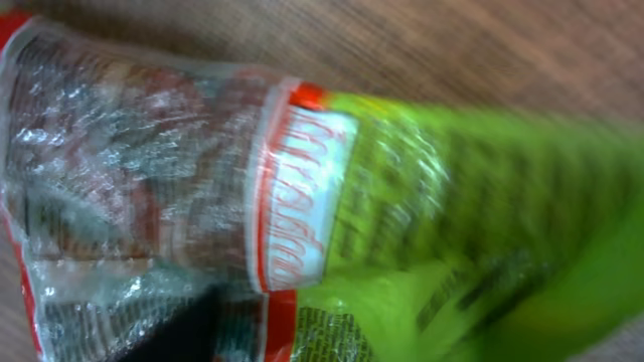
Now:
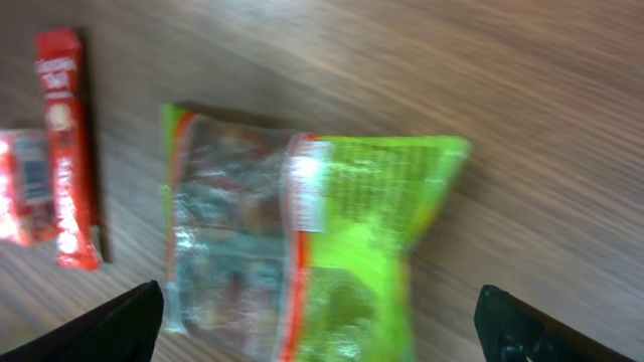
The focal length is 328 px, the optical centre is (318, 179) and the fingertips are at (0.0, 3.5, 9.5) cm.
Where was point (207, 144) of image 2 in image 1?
[50, 84]
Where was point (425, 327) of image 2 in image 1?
out of view
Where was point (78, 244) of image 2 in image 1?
out of view
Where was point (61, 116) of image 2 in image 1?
out of view
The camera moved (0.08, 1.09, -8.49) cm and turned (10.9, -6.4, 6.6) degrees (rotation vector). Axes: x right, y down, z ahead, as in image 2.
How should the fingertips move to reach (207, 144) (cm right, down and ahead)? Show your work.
In image 1: (50, 84)
Lens distortion: small
Corrected for the turn = (50, 84) rotated by (-10.9, 6.4, -6.6) degrees = (107, 179)
Parallax in x = 107 − 207 = -100 px
Pixels from centre = 107 − 318 = -211 px
Depth = (focal length × move right − pixels from centre × move ahead) / parallax = (328 × 0.08 − (-211) × (-8.49)) / (-100) = (26.24 − 1791.39) / (-100) = -1765.15 / (-100) = 17.7 cm
Right of the camera = (x − centre x) × depth / focal length = (207 − 318) × 17.7 / 328 = -6.0 cm
Down from the camera = (y − centre y) × depth / focal length = (144 − 179) × 17.7 / 328 = -1.9 cm
From the fingertips = (right, down, depth) − fingertips = (-6.0, -1.9, 17.7) − (0.0, 3.5, 9.5) = (-6.0, -5.4, 8.2) cm
Would the fingertips close on that exact spot? no
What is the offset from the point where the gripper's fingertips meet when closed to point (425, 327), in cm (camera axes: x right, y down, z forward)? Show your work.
In image 1: out of view, so can't triangulate
Depth by eye ≈ 17.3 cm
Right of the camera = (x − centre x) × depth / focal length = (425 − 318) × 17.3 / 328 = 5.6 cm
Down from the camera = (y − centre y) × depth / focal length = (327 − 179) × 17.3 / 328 = 7.8 cm
From the fingertips = (right, down, depth) − fingertips = (5.6, 7.8, 17.3) − (0.0, 3.5, 9.5) = (5.6, 4.3, 7.8) cm
Would the fingertips close on that exact spot? no
